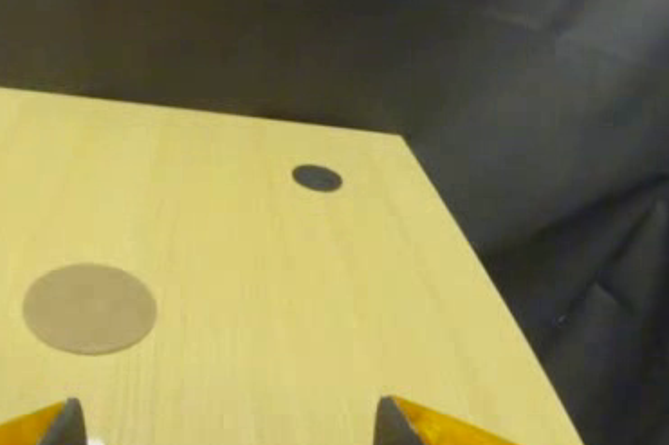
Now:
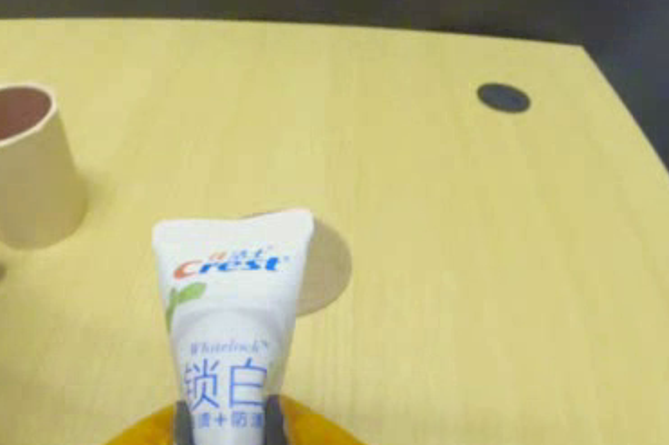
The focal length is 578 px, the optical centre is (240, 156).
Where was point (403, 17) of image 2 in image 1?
[228, 99]
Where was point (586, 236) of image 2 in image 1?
[384, 296]
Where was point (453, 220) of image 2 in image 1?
[253, 279]
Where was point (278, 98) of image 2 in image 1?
[101, 165]
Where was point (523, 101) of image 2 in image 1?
[336, 182]
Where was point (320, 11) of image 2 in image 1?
[151, 90]
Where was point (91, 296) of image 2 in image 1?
out of view
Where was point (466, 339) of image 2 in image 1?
[260, 381]
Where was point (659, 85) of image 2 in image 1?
[474, 167]
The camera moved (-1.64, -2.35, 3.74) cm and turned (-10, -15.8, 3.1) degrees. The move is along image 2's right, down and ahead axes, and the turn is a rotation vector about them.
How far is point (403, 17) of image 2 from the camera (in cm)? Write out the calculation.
Match in image 1: (228, 99)
Lens distortion: too large to triangulate
Estimated depth ≈ 61.2 cm
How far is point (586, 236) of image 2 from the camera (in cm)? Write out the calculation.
Match in image 1: (384, 296)
Lens distortion: too large to triangulate
Estimated depth ≈ 35.3 cm
